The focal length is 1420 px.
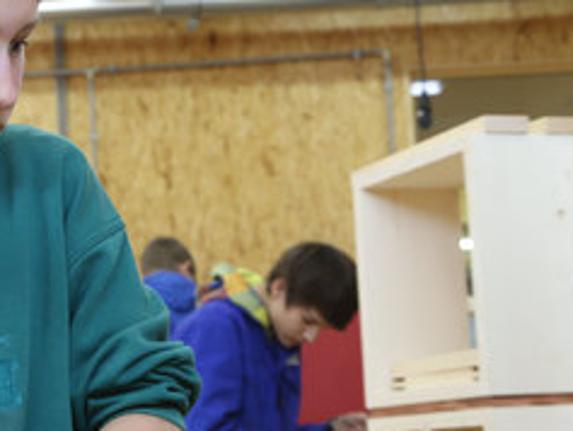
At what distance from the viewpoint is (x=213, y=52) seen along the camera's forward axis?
33.3ft

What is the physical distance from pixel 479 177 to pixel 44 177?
1.53 metres

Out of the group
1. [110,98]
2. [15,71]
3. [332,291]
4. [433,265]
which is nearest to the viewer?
[15,71]

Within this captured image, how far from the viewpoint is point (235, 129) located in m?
10.1

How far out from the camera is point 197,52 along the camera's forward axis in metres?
10.1

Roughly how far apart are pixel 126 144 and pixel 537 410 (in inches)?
284

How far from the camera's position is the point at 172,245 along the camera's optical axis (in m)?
7.08

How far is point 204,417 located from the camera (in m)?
5.30

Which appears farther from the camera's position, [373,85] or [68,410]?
[373,85]

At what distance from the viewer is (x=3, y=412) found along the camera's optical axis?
1556mm

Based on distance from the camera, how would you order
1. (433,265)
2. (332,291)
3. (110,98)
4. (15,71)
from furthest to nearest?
1. (110,98)
2. (332,291)
3. (433,265)
4. (15,71)

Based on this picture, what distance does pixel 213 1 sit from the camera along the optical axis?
9.55m

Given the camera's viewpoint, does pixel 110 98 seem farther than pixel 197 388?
Yes

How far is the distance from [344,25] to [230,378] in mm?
5250

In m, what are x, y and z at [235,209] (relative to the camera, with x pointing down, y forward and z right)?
(-0.04, 10.00, -0.36)

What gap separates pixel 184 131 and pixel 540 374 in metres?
7.19

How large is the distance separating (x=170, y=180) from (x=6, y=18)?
8481mm

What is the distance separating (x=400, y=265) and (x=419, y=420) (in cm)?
52

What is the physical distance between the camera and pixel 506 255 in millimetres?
3044

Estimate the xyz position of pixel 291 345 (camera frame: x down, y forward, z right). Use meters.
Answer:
(0.52, 5.69, 0.02)

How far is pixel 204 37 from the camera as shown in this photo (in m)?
10.2

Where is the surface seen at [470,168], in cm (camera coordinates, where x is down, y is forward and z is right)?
(-10, 308, 38)
